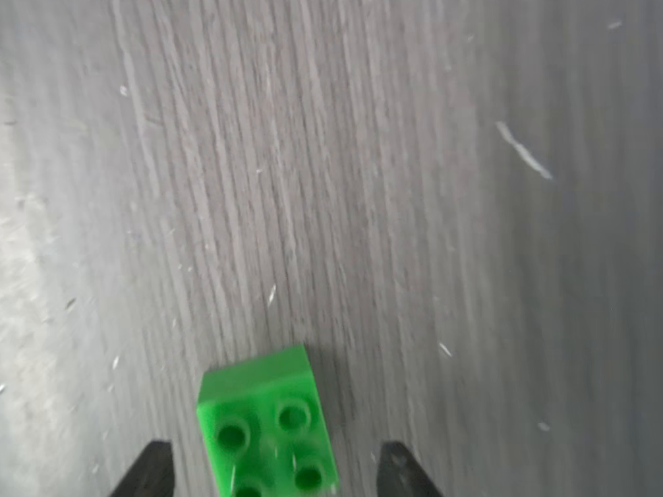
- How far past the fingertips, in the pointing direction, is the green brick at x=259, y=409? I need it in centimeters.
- 1.7 cm
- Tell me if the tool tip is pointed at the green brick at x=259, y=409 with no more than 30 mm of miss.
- yes
